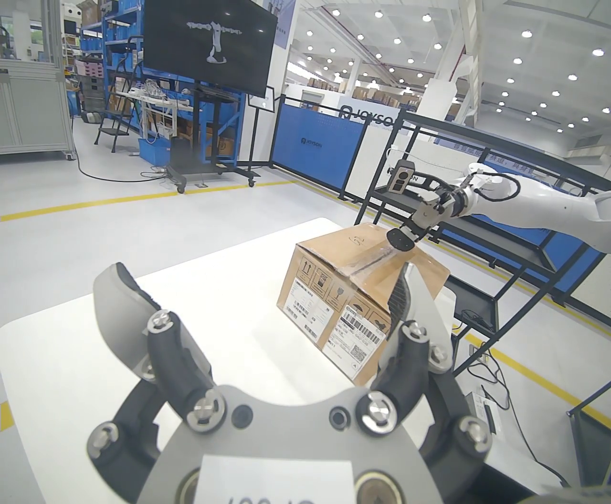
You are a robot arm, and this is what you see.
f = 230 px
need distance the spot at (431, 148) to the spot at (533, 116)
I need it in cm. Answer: Best guess: 394.6 cm.
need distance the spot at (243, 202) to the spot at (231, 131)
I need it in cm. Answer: Best guess: 144.9 cm.
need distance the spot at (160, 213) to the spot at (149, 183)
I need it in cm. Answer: Best guess: 69.1 cm.
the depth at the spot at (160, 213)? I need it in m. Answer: It's roughly 1.921 m from the lens.
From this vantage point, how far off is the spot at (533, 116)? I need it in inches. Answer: I'd say 164.8 in.
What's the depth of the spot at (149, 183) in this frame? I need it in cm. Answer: Around 234.2 cm.
